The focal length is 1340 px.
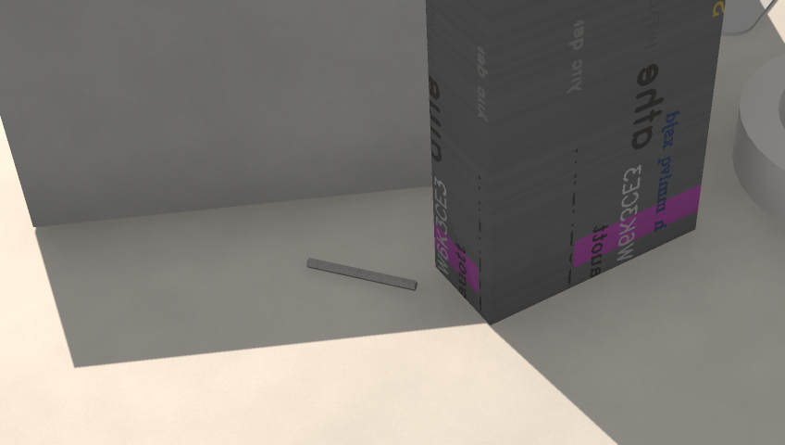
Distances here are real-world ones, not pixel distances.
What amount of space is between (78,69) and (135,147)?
0.131ft

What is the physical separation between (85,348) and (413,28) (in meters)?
0.163

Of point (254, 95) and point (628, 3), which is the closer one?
point (628, 3)

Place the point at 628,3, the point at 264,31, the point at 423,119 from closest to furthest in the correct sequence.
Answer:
the point at 628,3, the point at 264,31, the point at 423,119

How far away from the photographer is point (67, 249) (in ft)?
1.700

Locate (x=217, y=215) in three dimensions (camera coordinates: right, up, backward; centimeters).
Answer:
(-6.9, 0.3, -52.9)

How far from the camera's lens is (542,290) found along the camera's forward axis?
0.480 m

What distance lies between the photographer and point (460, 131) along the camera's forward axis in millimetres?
438

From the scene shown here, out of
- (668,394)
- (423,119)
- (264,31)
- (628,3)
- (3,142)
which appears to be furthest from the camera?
(3,142)

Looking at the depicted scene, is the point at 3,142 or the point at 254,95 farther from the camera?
the point at 3,142

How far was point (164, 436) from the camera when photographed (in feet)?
1.460

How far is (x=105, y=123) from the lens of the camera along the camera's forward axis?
498mm

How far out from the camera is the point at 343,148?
1.695ft

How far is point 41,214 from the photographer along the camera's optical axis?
0.522m

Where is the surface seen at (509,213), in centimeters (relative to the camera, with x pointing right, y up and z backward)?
(3.9, 0.3, -44.6)

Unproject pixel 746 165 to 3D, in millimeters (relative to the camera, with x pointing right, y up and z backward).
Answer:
(137, 22, -519)

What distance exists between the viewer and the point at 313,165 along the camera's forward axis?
520mm

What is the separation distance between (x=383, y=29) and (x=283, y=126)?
5.6cm

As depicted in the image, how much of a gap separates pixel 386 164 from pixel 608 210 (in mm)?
95

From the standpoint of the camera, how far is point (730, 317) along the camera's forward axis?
0.474 m

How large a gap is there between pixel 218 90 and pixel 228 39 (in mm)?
22

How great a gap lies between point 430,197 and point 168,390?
13.4 centimetres
